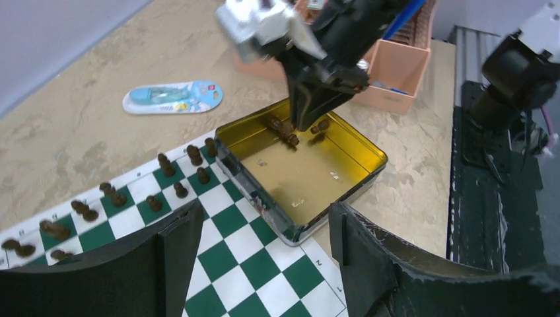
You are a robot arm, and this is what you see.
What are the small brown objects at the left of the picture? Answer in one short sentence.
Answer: They are chess pieces.
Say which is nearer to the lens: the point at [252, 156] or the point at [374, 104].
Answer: point at [252, 156]
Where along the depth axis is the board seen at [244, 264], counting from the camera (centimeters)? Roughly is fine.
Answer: 34
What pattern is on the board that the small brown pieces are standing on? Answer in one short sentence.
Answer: It has a checkered pattern of dark green and white squares.
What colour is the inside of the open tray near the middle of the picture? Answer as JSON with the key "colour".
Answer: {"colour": "gold"}
